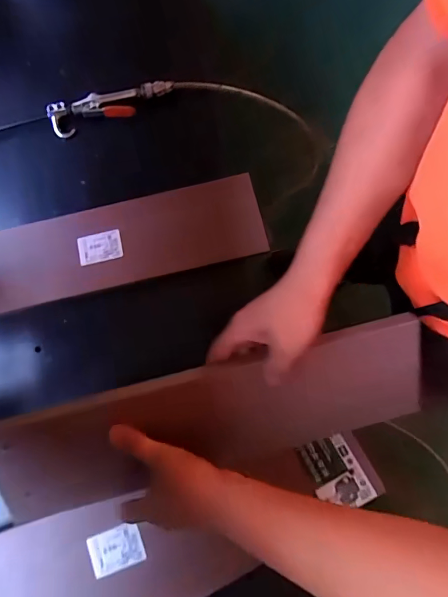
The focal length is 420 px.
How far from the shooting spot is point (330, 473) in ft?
1.724

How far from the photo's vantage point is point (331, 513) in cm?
34.0

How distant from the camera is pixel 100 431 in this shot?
407 mm

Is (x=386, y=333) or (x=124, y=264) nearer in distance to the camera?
(x=386, y=333)

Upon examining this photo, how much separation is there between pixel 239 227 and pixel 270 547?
37.0 centimetres

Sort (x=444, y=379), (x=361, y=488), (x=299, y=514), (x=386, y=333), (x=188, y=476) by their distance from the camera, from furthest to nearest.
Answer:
(x=444, y=379) → (x=361, y=488) → (x=386, y=333) → (x=188, y=476) → (x=299, y=514)

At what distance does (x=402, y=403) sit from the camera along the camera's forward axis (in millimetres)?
484

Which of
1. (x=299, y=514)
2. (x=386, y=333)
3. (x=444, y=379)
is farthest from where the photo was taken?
(x=444, y=379)

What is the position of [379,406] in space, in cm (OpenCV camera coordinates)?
(16.4, 11.3, 48.4)

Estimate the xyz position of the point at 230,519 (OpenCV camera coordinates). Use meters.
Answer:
(0.003, 0.177, 0.362)

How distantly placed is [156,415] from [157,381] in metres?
0.033

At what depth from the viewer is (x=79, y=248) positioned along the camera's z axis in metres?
0.565

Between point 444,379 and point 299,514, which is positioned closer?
point 299,514

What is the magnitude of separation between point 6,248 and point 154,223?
0.702ft

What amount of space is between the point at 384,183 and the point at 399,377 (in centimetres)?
21.5

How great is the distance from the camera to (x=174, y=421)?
43.0 cm

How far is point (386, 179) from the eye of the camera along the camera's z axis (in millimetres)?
358

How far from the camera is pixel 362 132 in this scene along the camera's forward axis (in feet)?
1.181

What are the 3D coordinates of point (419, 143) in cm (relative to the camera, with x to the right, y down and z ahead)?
(15.6, -12.6, 34.1)

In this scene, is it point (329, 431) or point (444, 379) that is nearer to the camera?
point (329, 431)

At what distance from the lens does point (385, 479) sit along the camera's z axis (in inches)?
51.49

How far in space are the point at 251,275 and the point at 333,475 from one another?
29.6 centimetres

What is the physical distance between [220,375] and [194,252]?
213 millimetres
